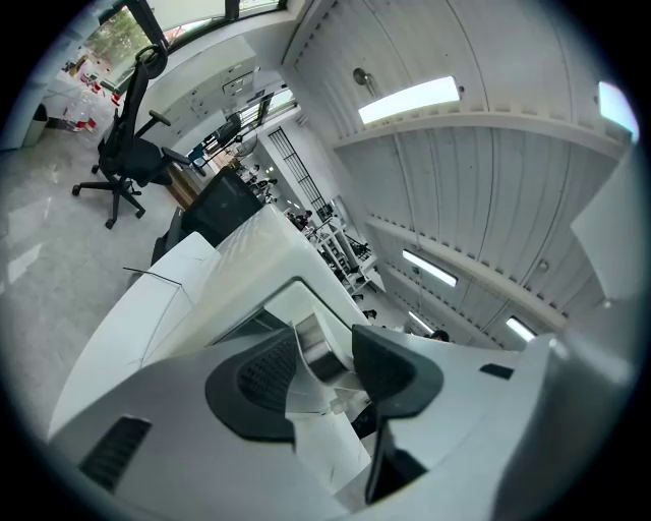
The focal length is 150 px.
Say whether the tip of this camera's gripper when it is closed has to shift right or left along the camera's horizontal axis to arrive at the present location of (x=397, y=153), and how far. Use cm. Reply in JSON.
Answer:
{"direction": "right", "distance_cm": 104.8}

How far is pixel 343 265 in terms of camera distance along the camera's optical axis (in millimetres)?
3733

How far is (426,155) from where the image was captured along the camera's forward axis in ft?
4.897

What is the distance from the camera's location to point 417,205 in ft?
7.283

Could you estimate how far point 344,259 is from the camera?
3.686 metres

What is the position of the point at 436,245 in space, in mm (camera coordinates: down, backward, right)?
(-186, -2304, 1956)

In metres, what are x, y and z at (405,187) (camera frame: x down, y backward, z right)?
(-1.112, -2.191, 1.318)

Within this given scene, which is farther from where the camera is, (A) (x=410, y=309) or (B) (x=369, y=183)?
(A) (x=410, y=309)

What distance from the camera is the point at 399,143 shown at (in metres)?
1.596

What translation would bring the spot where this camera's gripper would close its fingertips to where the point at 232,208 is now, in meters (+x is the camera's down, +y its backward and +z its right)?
(-0.337, -0.690, -0.541)

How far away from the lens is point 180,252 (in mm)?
315

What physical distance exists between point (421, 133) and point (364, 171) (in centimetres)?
145.1

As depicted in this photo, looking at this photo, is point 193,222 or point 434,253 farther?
point 434,253

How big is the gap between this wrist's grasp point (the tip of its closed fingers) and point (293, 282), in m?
0.048

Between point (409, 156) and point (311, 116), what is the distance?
1.923 metres

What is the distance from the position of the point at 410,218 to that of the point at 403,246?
884mm

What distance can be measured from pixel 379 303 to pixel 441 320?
6.444 ft

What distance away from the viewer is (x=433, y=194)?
1819 mm

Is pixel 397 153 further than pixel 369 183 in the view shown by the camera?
No

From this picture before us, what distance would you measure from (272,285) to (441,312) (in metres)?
4.874

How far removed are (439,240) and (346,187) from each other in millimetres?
2248

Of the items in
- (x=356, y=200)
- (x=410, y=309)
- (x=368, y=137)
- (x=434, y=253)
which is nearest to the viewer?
(x=368, y=137)

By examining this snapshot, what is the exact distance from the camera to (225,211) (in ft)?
2.537

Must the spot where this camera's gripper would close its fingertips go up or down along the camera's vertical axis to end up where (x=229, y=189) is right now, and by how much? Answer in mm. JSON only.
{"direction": "up", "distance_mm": 426}

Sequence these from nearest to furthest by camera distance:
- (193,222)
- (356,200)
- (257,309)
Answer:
1. (257,309)
2. (193,222)
3. (356,200)

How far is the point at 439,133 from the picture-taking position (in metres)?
1.152

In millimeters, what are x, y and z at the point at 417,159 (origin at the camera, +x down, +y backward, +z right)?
(-1288, -1645, 1241)
